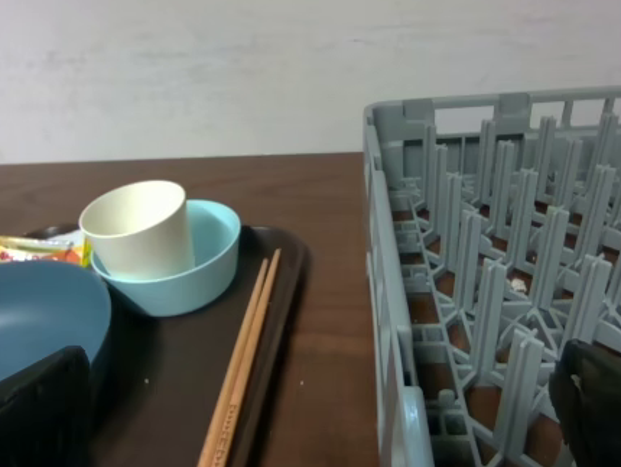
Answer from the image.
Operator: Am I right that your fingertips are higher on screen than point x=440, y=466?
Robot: yes
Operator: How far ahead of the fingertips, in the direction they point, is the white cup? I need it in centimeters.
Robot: 21.5 centimeters
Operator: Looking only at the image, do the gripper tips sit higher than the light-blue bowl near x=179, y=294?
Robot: no
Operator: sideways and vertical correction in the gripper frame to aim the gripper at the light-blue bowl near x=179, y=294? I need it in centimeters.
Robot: left: 10.2 centimeters, then down: 12.8 centimeters
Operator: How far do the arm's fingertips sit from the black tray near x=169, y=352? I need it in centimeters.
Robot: 26.9 centimeters
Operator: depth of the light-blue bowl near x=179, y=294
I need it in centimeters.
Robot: 34.7 centimeters
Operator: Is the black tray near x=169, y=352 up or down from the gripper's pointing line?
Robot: down
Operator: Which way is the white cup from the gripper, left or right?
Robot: left
